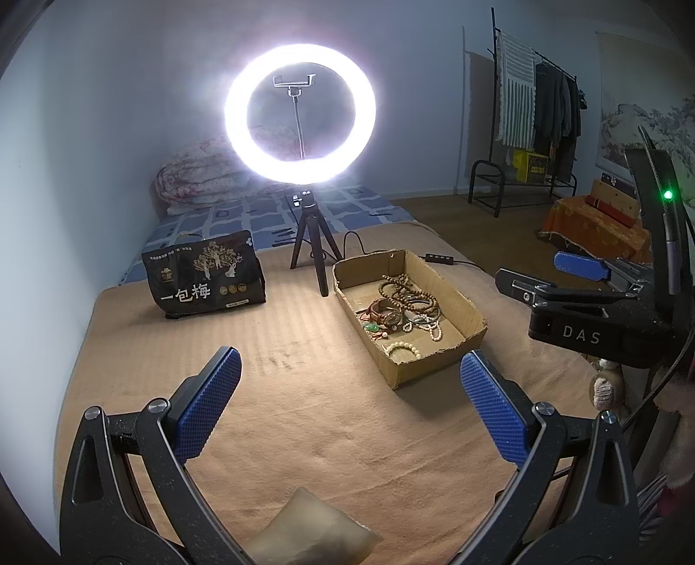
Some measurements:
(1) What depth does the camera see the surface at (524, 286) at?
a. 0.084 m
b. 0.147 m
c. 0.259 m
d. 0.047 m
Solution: b
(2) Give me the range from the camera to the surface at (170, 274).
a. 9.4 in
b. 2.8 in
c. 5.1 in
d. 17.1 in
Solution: d
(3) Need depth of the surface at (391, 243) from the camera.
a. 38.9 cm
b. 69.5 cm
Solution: b
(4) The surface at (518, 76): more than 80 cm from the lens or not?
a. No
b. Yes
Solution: b
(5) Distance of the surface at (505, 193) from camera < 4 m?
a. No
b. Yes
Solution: b
